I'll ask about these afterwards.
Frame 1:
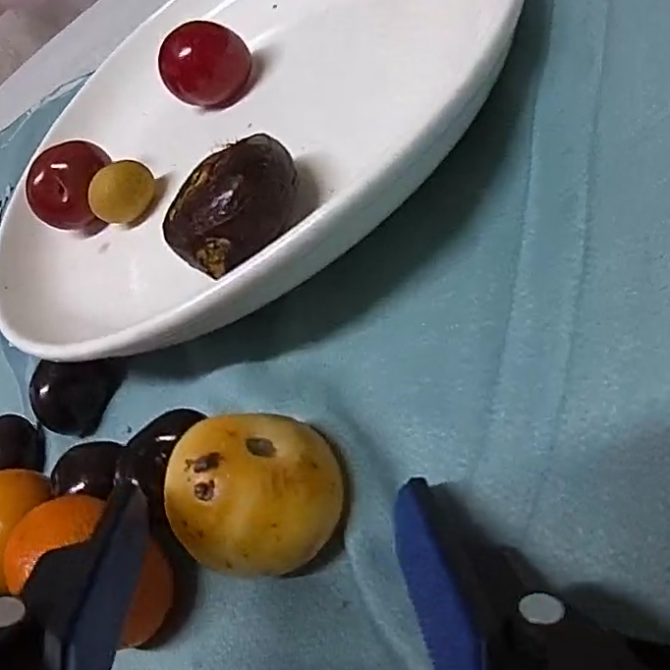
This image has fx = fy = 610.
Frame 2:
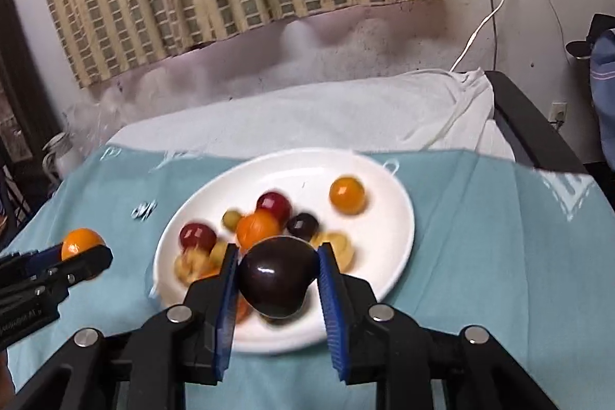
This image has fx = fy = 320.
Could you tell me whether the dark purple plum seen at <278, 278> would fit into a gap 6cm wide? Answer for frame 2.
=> yes
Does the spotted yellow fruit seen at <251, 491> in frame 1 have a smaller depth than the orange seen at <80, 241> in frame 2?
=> yes
